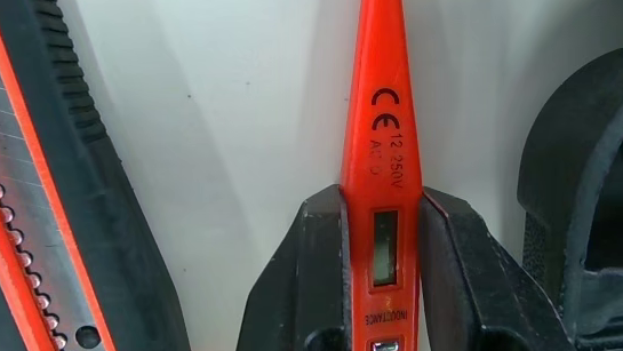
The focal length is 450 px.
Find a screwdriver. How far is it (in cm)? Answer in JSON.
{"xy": [381, 184], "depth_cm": 9.0}
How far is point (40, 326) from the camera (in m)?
0.089
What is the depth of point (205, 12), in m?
0.088
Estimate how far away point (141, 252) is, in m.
0.089
